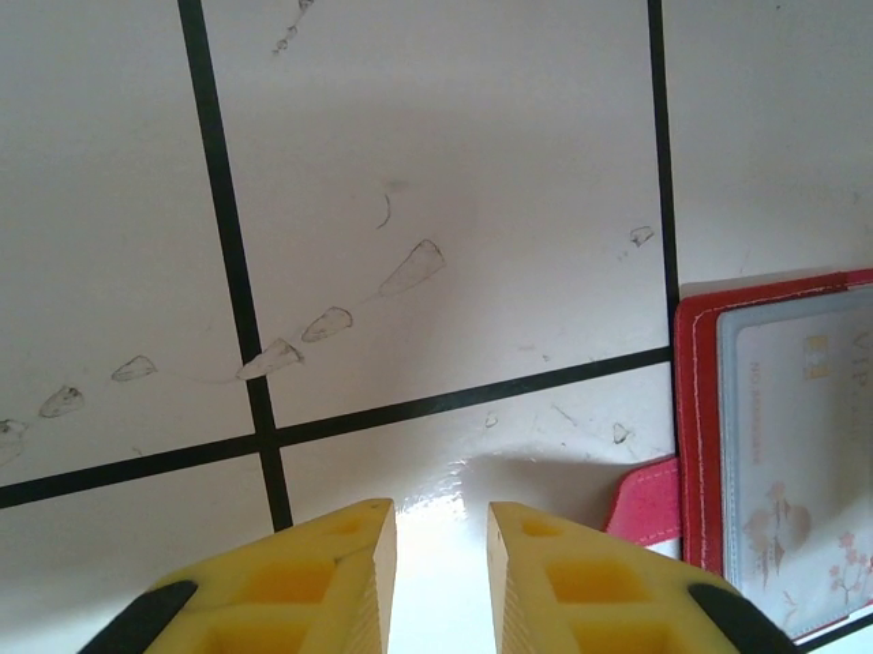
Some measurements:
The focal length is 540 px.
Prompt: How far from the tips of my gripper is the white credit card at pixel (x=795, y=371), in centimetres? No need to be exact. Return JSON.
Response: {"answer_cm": 11}

